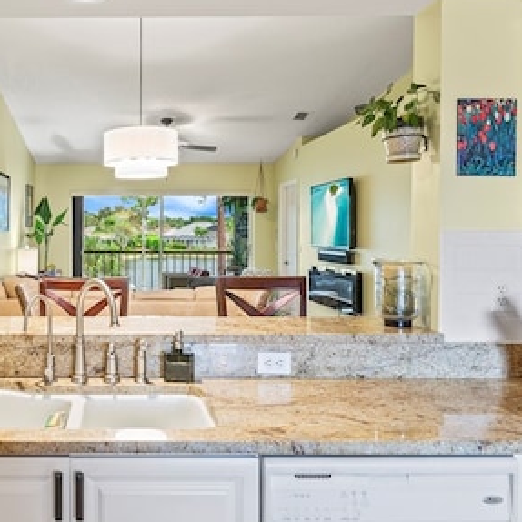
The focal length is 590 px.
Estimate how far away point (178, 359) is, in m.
1.894
